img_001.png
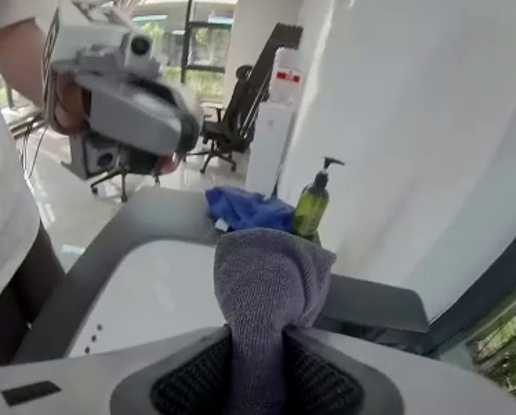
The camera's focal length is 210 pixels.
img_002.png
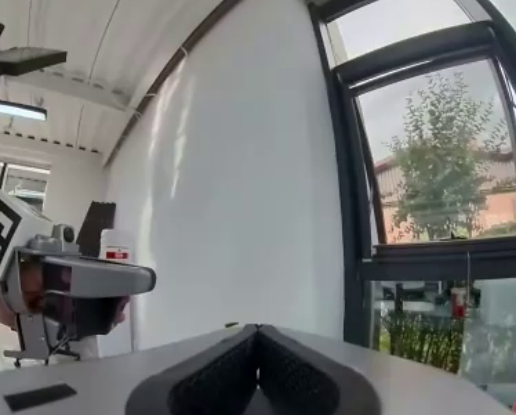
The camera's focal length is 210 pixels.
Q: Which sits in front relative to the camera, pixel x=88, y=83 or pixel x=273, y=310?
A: pixel x=273, y=310
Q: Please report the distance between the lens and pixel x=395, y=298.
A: around 70.0 centimetres
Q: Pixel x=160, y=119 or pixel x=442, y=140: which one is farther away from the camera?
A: pixel x=160, y=119
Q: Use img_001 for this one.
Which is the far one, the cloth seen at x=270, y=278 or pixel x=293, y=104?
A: pixel x=293, y=104
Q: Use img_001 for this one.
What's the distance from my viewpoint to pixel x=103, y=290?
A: around 28.1 centimetres
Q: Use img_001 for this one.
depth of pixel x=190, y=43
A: around 334.0 centimetres
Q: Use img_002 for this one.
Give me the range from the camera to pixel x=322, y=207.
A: around 59.1 centimetres
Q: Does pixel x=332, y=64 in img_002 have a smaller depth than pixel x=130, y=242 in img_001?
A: no
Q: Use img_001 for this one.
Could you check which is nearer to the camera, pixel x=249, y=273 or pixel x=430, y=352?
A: pixel x=249, y=273
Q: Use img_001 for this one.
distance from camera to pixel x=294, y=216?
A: around 45.4 centimetres
